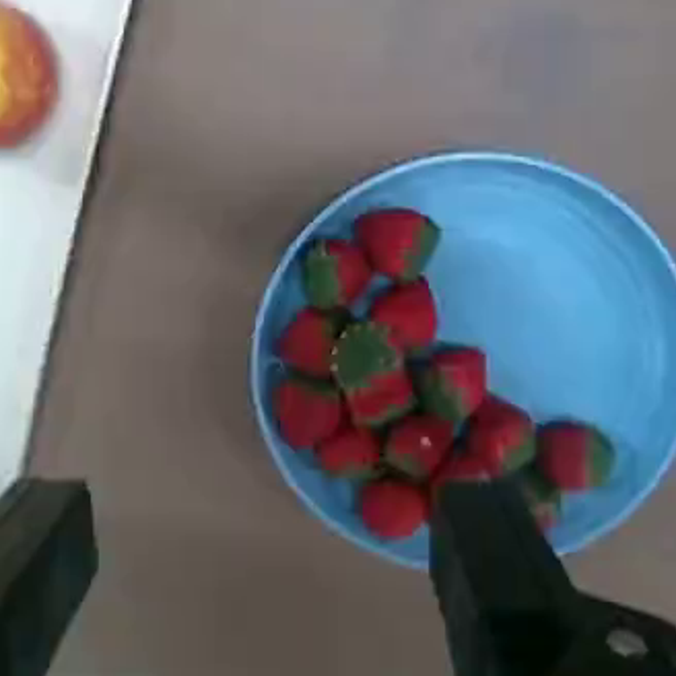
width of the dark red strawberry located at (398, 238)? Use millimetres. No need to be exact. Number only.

36

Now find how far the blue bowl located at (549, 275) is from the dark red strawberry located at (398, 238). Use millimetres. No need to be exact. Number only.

78

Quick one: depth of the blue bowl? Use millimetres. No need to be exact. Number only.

367

